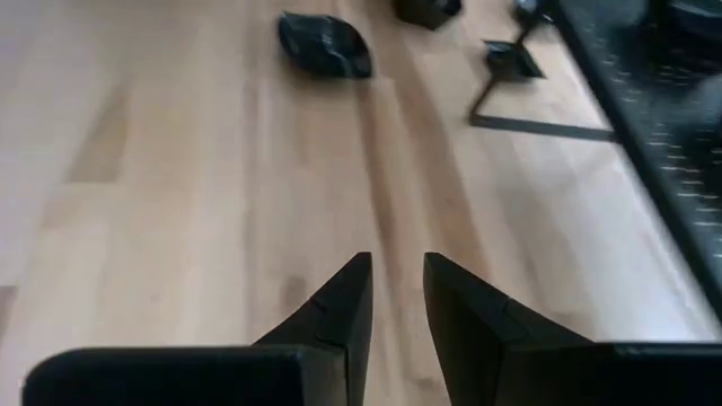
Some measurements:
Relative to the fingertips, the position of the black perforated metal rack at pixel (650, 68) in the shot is higher.
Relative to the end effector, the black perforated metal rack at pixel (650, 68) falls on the right.
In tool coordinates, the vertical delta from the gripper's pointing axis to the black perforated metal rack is 2.2 inches up.
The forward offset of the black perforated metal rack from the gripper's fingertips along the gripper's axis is 6.0 inches.
